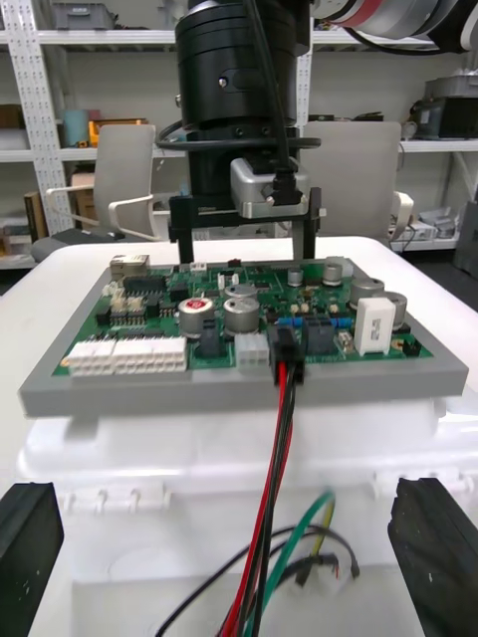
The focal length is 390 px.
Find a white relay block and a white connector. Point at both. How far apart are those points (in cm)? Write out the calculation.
White relay block: at (373, 325), depth ≈ 17.7 cm
White connector: at (248, 350), depth ≈ 17.2 cm
Difference across the image ≈ 5.8 cm
Depth difference = 17.7 - 17.2 = 0.5 cm
Distance = √(difference across the image² + depth difference²) = √(5.8² + 0.5²) = 5.8 cm
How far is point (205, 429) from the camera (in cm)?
18.1
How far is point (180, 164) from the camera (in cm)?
251.0
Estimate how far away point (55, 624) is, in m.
0.212
